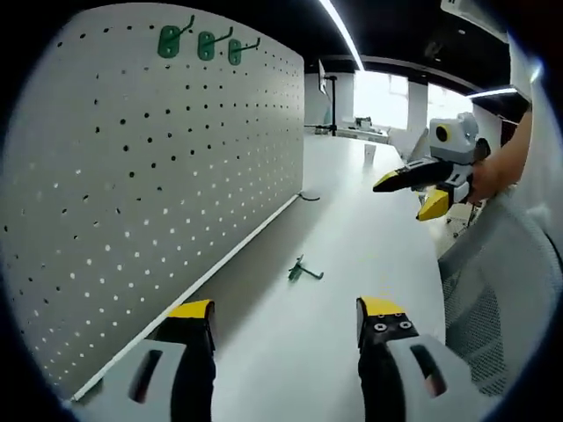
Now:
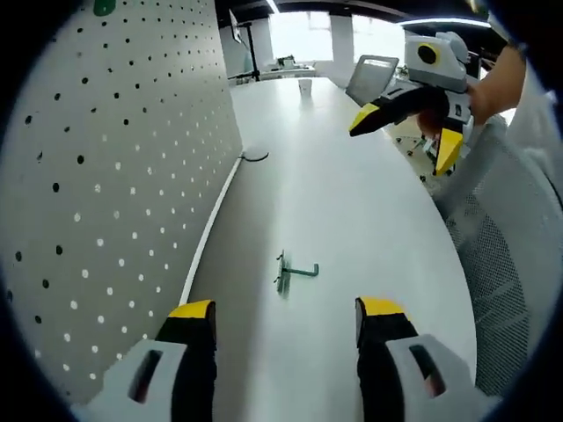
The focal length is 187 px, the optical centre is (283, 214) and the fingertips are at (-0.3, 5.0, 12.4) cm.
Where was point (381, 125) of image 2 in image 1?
[399, 187]
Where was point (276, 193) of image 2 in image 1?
[314, 225]
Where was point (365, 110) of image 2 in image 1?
[388, 174]
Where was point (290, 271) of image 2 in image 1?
[303, 269]
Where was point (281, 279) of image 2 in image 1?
[294, 271]
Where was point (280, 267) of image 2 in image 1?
[297, 262]
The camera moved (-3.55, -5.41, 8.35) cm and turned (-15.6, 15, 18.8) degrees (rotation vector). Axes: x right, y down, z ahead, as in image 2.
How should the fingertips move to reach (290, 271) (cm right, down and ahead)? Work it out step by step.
Same point in image 1: (303, 269)
Lens distortion: small
With the camera's turn undone = (303, 269) rotated by (15.6, -15, -18.8) degrees = (262, 216)
Parallax in y = 216 − 271 = -55 px
Pixels from centre = 216 − 214 = 2 px
Depth = (focal length × move down − pixels from centre × move ahead) / parallax = (187 × (-5.41) − 2 × 8.35) / (-55) = (-1011.67 − 16.7) / (-55) = -1028.37 / (-55) = 18.7 cm
Right of the camera = (x − centre x) × depth / focal length = (290 − 283) × 18.7 / 187 = 0.7 cm
Down from the camera = (y − centre y) × depth / focal length = (271 − 214) × 18.7 / 187 = 5.7 cm
Offset = (right, down, depth) − fingertips = (0.7, 5.7, 18.7) − (-0.3, 5.0, 12.4) = (1.0, 0.7, 6.3) cm
Between the fingers? no
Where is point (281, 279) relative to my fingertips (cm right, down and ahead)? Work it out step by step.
Same point in image 1: (294, 271)
Lens distortion: small
With the camera's turn undone = (294, 271) rotated by (15.6, -15, -18.8) degrees = (255, 221)
Parallax in y = 221 − 279 = -58 px
Pixels from centre = 221 − 214 = 7 px
Depth = (focal length × move down − pixels from centre × move ahead) / parallax = (187 × (-5.41) − 7 × 8.35) / (-58) = (-1011.67 − 58.45) / (-58) = -1070.12 / (-58) = 18.5 cm
Right of the camera ≈ -0.3 cm
Down from the camera ≈ 6.6 cm
Offset = (right, down, depth) − fingertips = (-0.3, 6.6, 18.5) − (-0.3, 5.0, 12.4) = (0.0, 1.6, 6.1) cm
Between the fingers? no
